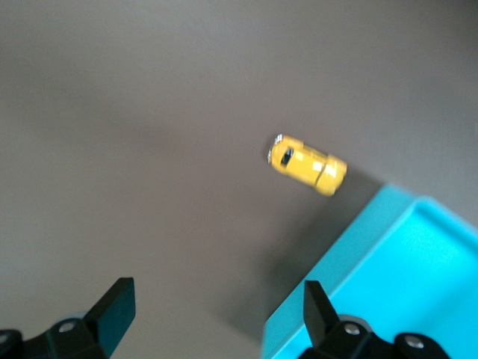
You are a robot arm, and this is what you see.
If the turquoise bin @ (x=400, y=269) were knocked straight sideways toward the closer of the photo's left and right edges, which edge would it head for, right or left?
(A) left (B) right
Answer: B
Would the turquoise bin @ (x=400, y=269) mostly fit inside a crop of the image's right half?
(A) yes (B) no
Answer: A
